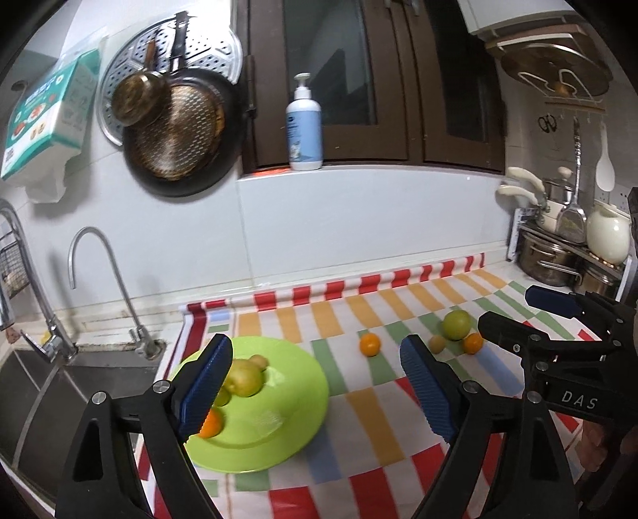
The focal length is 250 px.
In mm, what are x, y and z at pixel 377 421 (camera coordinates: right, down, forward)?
(70, 172, 239)

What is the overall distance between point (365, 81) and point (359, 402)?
599mm

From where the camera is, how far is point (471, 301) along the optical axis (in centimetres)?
43.4

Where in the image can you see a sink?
(37, 380)

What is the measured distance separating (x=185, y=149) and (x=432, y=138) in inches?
21.05

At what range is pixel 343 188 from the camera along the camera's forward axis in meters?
0.430

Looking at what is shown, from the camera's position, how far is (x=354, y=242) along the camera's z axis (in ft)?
1.571

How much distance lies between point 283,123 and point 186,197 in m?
0.233

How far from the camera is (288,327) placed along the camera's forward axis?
0.418 m

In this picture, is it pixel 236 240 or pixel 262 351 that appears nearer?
pixel 262 351

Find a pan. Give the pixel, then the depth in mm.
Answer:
[178, 140], 292 mm

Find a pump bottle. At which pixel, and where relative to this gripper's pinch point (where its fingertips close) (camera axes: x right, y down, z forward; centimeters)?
(304,128), offset (-2.1, -28.4, 24.5)

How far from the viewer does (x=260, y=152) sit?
1.421 feet

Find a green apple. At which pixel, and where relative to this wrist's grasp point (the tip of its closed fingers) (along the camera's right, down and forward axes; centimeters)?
(457, 323), offset (21.8, 4.6, 19.9)

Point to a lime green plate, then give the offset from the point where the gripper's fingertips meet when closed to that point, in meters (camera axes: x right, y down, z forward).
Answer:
[279, 384], offset (-0.049, 0.113, 0.165)

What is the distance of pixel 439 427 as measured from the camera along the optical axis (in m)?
0.062

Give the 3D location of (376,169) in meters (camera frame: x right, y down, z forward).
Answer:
(0.113, -0.193, 0.427)

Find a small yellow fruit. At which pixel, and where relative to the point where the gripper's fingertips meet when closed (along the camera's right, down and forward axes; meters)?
(438, 343), offset (0.180, 0.071, 0.189)

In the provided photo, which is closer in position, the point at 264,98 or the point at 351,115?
the point at 264,98

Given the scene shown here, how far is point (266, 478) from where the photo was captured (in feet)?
0.583

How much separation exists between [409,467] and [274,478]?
137 mm

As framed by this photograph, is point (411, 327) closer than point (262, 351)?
No

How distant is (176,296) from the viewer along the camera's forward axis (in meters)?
0.438
